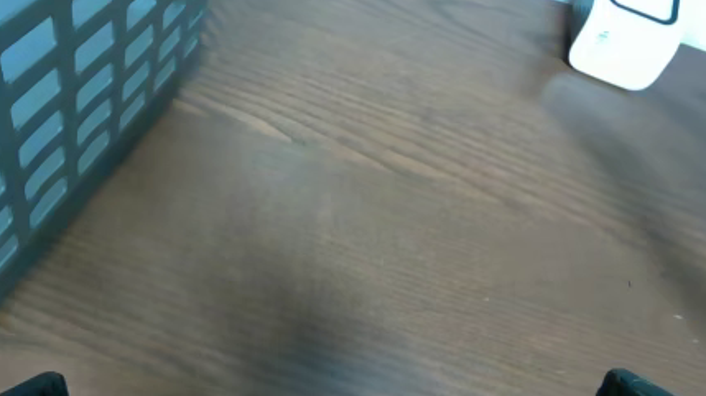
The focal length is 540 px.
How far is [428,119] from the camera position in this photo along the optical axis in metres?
0.429

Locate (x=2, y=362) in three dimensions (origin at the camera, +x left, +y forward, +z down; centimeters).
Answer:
(16.4, 24.1, 7.7)

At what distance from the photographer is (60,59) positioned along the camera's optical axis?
19.6 centimetres

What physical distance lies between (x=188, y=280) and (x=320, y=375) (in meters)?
0.089

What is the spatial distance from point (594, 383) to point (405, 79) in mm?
268

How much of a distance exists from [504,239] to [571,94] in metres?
0.205

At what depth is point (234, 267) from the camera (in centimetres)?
30.5

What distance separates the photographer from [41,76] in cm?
19.0

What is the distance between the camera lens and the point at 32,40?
0.605 feet

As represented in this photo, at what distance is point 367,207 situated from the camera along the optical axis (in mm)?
358

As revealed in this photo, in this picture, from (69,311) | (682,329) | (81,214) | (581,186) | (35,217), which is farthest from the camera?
(581,186)

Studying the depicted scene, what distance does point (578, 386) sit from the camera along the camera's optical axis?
31.7 centimetres

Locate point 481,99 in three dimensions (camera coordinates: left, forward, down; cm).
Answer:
(-10.9, 46.3, -8.4)

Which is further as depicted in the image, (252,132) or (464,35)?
(464,35)

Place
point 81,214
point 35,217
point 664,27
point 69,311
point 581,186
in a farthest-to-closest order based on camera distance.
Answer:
point 664,27 → point 581,186 → point 81,214 → point 69,311 → point 35,217

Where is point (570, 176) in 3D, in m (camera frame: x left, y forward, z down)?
(-0.173, 0.431, -0.017)

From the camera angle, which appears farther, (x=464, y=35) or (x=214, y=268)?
(x=464, y=35)

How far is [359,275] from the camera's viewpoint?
324 millimetres

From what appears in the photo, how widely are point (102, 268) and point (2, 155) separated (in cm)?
10.8

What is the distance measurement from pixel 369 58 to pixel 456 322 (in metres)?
0.241

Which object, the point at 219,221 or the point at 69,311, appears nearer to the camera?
the point at 69,311

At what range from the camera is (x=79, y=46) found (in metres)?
0.205

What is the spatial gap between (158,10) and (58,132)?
8.1 centimetres
